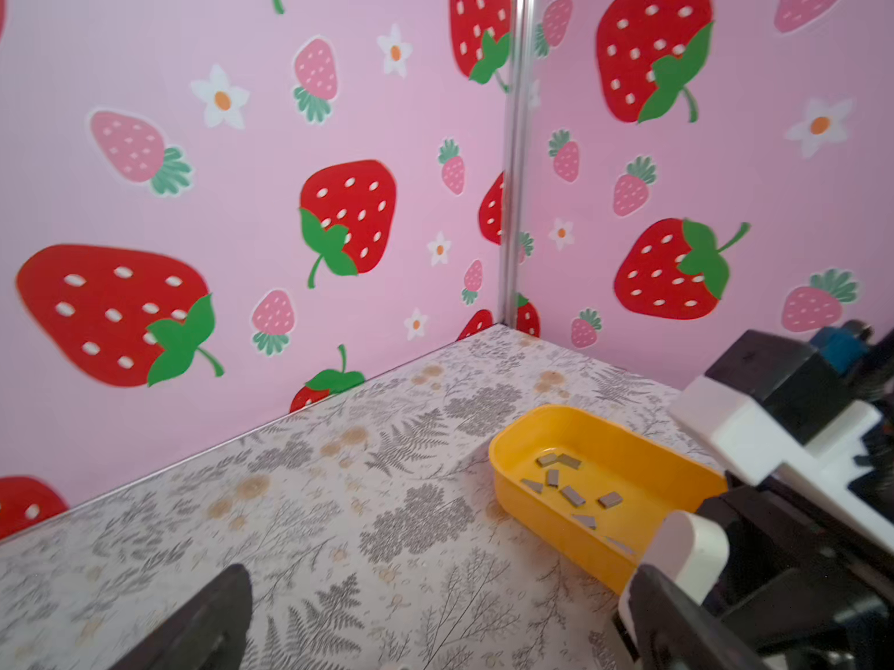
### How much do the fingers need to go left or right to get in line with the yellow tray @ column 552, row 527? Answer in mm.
113 right

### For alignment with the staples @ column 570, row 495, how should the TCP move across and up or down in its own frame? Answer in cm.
15 right, 25 down

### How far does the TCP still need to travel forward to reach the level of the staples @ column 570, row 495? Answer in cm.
28

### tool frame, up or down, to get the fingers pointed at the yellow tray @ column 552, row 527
down

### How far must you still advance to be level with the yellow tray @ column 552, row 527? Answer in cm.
21

